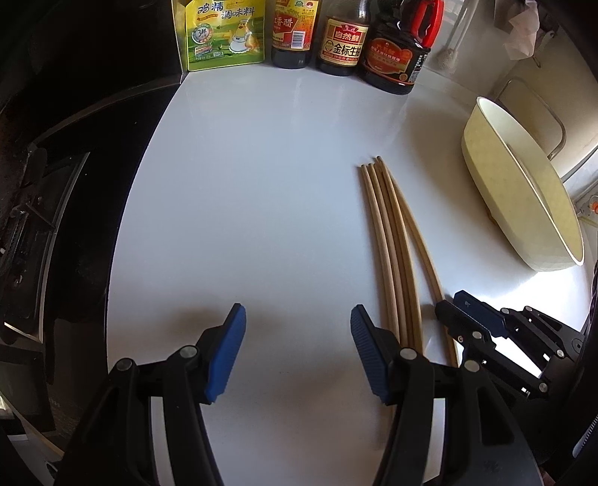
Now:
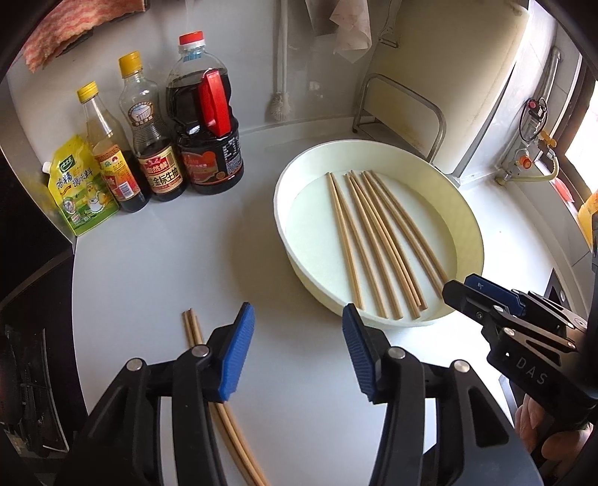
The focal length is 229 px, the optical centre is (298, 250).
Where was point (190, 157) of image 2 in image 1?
[388, 46]
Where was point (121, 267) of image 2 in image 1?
[266, 100]
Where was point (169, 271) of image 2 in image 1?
[343, 122]
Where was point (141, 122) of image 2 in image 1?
out of view
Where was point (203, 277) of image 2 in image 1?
[387, 144]
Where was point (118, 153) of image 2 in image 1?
[315, 2]
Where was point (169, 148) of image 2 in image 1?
[367, 28]
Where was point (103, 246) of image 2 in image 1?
[235, 81]
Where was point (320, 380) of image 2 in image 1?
[490, 291]
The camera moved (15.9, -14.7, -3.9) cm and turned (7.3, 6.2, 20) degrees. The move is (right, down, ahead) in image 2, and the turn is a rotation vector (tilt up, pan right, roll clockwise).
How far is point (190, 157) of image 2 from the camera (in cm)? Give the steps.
Same point in image 1: (388, 46)
Lens distortion: too large to triangulate
Estimated depth ~ 29.2 cm
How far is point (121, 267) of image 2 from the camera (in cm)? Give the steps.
Same point in image 1: (266, 100)
Lens distortion: too large to triangulate
Estimated depth ~ 27.8 cm
